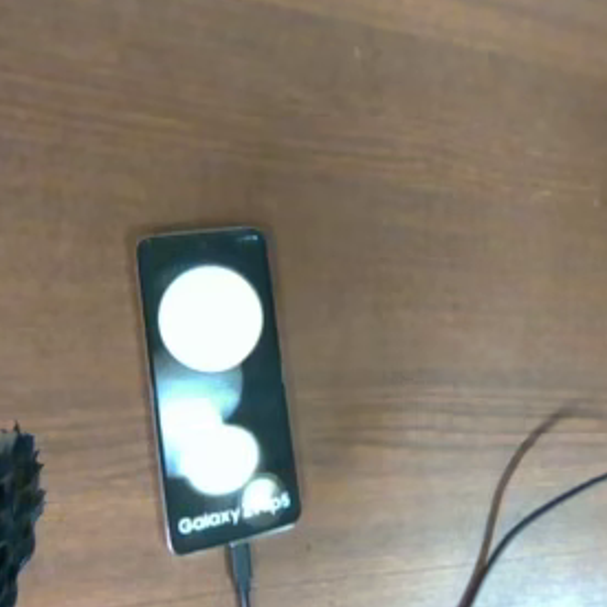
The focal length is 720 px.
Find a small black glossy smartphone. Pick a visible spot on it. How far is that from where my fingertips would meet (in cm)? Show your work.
Where the fingertips would meet: at (376, 485), depth ≈ 9.5 cm
Small black glossy smartphone: at (229, 476), depth ≈ 37.9 cm
Forward = object depth - fingertip depth = 37.9 - 9.5 = 28.4 cm
Right of the fingertips ≈ -8.1 cm
Down from the fingertips ≈ 9.6 cm
Distance = sqrt(forward^2 + right^2 + down^2) = sqrt(28.4^2 + (-8.1)^2 + 9.6^2) = 31.1 cm
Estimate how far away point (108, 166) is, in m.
0.384
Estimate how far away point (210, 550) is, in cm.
37.3
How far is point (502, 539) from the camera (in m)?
0.448
